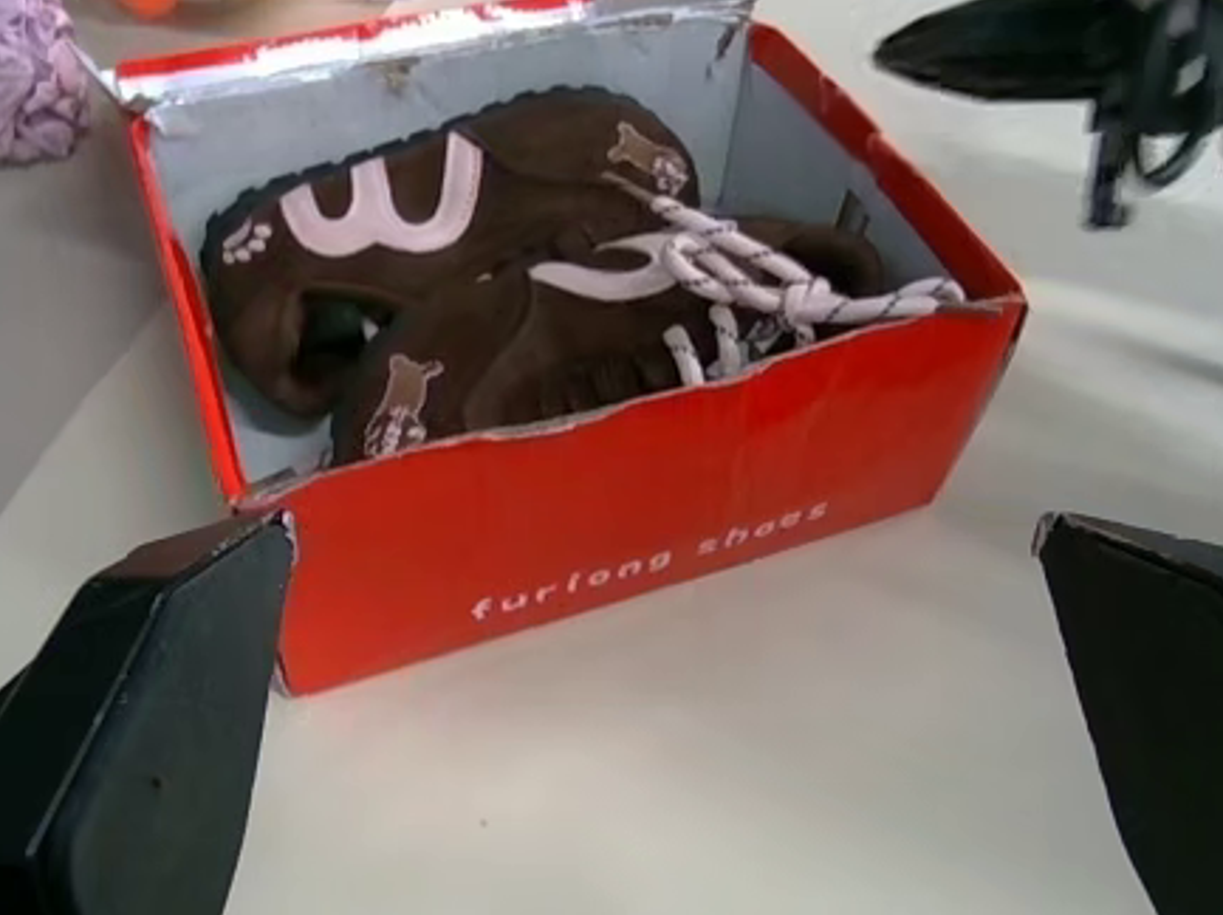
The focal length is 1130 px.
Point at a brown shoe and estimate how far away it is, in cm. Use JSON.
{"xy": [317, 255], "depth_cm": 27.4}
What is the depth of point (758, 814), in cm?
25.8
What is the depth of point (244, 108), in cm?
28.4
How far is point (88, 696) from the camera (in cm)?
6.7
